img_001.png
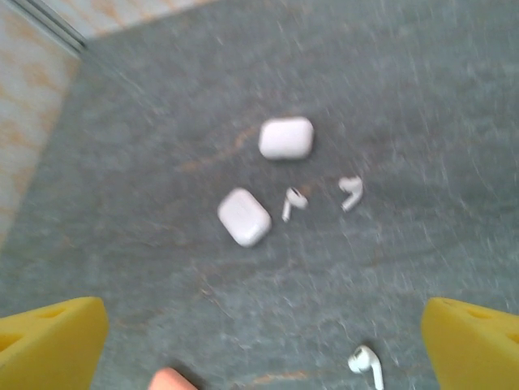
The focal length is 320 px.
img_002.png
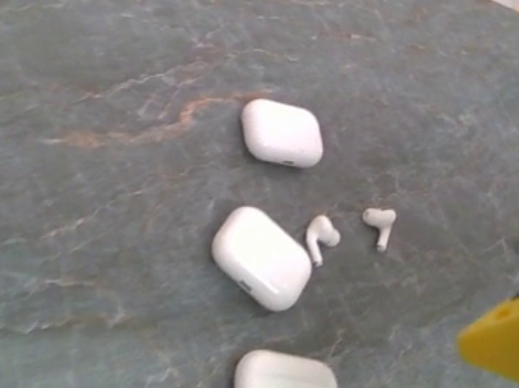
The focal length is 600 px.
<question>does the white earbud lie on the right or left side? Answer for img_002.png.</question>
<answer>right</answer>
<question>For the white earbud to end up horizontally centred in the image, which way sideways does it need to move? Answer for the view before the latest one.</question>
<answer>left</answer>
